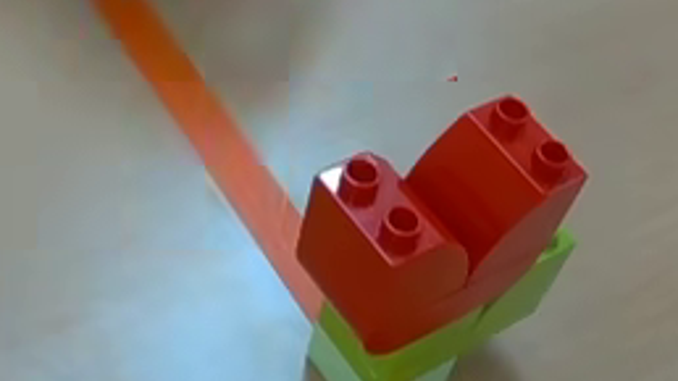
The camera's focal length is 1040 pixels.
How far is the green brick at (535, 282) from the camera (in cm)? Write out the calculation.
Actual size: about 4.2 cm
Endpoints: (477, 343), (574, 243)
Apparent size = sqrt((574 - 477)^2 + (343 - 243)^2) = 139 px
Distance = focal length * actual size / apparent size = 1040 * 4.2 / 139 = 31.4 cm
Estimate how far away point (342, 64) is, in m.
0.403
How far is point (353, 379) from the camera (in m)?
0.301
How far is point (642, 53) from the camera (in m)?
0.432
